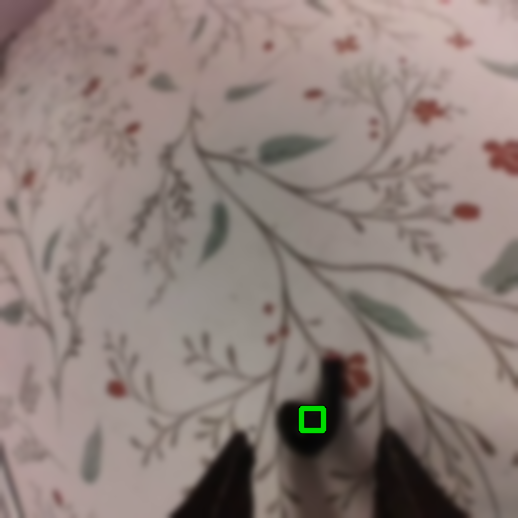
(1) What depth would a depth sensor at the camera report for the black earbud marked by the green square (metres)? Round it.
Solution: About 0.10 m.
